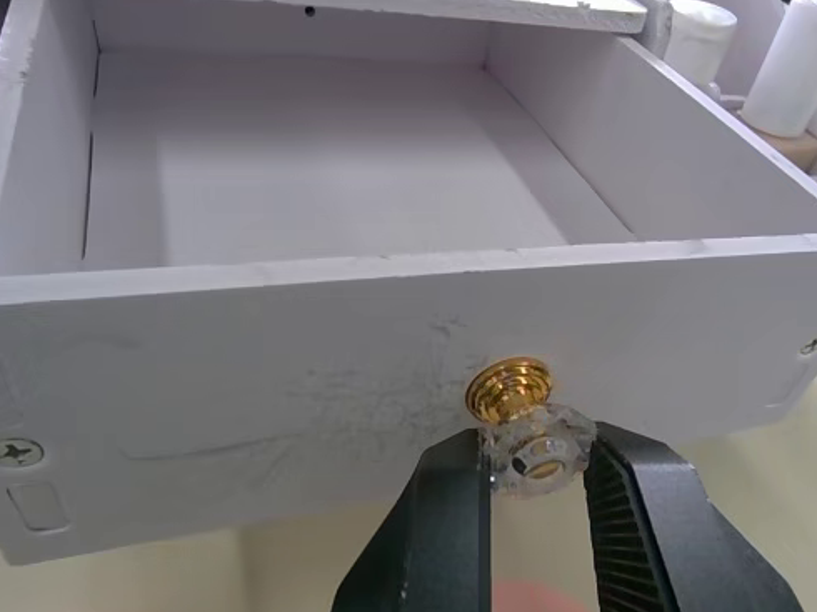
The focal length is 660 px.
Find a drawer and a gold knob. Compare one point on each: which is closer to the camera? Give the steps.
Drawer: at (249, 230), depth ≈ 14.5 cm
Gold knob: at (512, 387), depth ≈ 9.5 cm
Comparison: 9.5 < 14.5
Closer: gold knob
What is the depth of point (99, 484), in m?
0.10
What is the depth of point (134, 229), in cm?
14.0
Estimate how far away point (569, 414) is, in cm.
9.2
